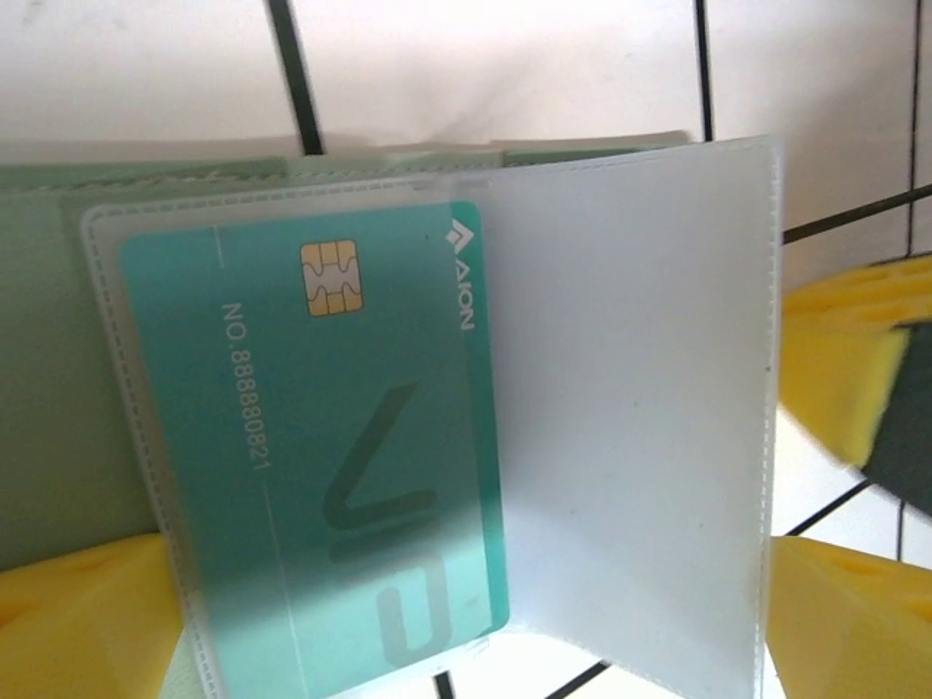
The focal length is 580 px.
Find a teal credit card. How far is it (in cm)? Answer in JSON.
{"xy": [315, 345], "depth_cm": 9.5}
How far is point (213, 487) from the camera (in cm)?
9.2
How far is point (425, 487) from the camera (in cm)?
11.1
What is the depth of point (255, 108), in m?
0.09
